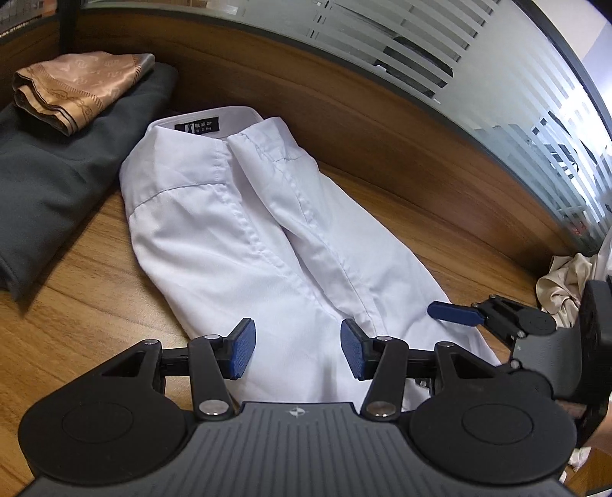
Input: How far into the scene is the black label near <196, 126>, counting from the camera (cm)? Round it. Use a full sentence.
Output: The depth of the black label near <196, 126> is 27 centimeters.
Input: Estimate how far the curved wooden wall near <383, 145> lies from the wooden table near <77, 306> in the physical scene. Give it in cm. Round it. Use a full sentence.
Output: Taking depth into account, the wooden table near <77, 306> and the curved wooden wall near <383, 145> are 37 centimeters apart.
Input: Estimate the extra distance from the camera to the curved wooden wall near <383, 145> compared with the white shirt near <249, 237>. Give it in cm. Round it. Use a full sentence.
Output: From the camera, the curved wooden wall near <383, 145> is more distant than the white shirt near <249, 237> by 12 centimeters.
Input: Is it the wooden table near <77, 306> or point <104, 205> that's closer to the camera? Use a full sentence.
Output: Of the wooden table near <77, 306> and point <104, 205>, the camera is closer to the wooden table near <77, 306>.
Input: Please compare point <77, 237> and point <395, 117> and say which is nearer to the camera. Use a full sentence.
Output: Of point <77, 237> and point <395, 117>, the camera is closer to point <77, 237>.
